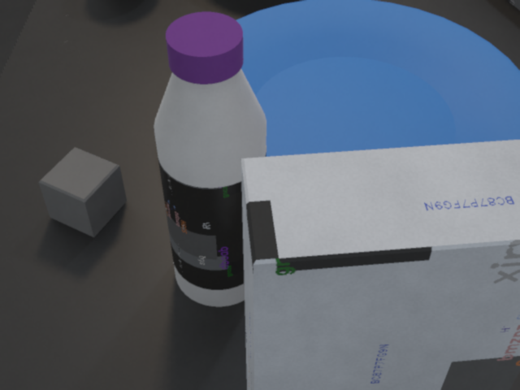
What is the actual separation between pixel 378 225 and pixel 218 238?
15.1 centimetres

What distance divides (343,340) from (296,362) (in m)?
0.017

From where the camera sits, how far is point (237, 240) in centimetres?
33.4

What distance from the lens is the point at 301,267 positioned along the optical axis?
0.598ft

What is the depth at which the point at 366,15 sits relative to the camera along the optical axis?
0.523 meters

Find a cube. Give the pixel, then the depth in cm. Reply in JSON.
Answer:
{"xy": [84, 191], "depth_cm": 38.3}

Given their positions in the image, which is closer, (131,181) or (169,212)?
(169,212)

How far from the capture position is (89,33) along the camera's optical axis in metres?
0.536

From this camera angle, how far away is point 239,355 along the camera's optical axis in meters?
0.351

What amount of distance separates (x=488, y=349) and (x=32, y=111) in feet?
1.157

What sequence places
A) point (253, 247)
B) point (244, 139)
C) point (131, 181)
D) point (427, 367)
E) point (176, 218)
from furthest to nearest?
1. point (131, 181)
2. point (176, 218)
3. point (244, 139)
4. point (427, 367)
5. point (253, 247)

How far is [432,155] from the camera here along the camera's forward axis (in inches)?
8.07

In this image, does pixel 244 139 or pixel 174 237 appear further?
pixel 174 237

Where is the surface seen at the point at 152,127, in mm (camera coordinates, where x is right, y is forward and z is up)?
(-71, 464, 44)

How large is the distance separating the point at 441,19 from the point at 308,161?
0.351m

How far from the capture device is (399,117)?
1.527 ft

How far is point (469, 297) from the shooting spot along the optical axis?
0.659ft

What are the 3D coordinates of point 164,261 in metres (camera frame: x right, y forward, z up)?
(-0.053, 0.391, -0.036)
